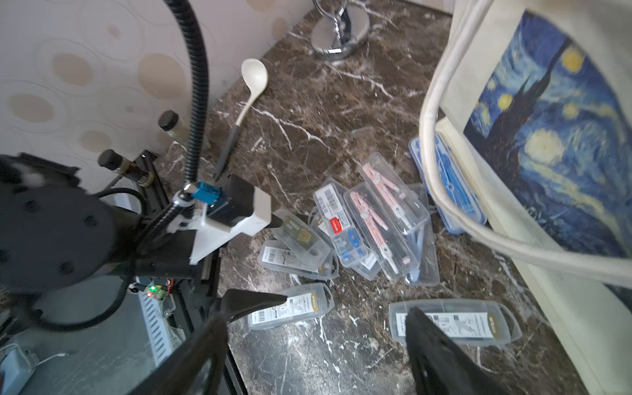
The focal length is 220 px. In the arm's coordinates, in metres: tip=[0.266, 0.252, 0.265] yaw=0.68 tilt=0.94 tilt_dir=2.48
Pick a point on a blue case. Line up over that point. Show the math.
Blue case: at (457, 188)
Spot straight below the gripper: (369, 312)
Error right in the image ≈ 0.143 m
Error up in the image ≈ 0.153 m
Image right, in the arm's axes = (cos(yaw), sin(yaw)) = (cos(0.68), sin(0.68)) = (0.778, 0.629)
Image up, in the arm's axes = (-sin(yaw), cos(yaw)) = (-0.629, 0.778)
Move = error right × image right + error up × image up = 0.143 × (0.778, 0.629) + 0.153 × (-0.629, 0.778) = (0.015, 0.209) m
Goal = tip + move = (0.266, 0.252) + (0.015, 0.209) = (0.281, 0.461) m
Distance to move = √(0.015² + 0.209²) = 0.210 m
Lined up before the move (within 0.02 m)? 0.210 ≥ 0.02, so no
